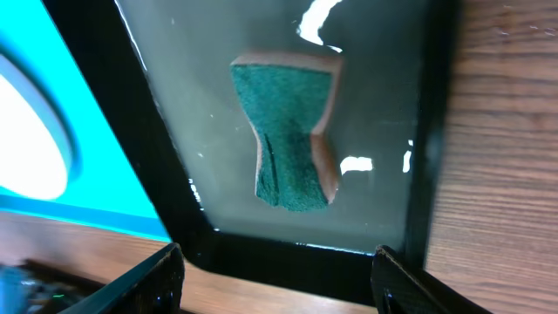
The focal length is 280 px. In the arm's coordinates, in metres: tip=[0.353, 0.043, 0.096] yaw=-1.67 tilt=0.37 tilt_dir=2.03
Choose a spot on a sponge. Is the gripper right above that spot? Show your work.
Sponge: pixel (292, 139)
Going straight down, the gripper lands at: (324, 133)
Gap right in the image ≈ -0.016 m
Gap up in the image ≈ -0.001 m
Image right, in the arm's axes = (cos(yaw), sin(yaw)) = (cos(-1.67), sin(-1.67)) = (-0.099, -0.995)
Image up, in the arm's axes = (-sin(yaw), cos(yaw)) = (0.995, -0.099)
Move = gap right * image right + gap up * image up = -0.016 * (-0.099, -0.995) + (-0.001) * (0.995, -0.099) = (0.001, 0.016) m
New position = tip + move = (0.353, 0.043) + (0.001, 0.016) = (0.354, 0.059) m
Distance to move = sqrt(0.001^2 + 0.016^2) = 0.016 m
Lined up (within 0.02 m)? 0.016 < 0.02, so yes
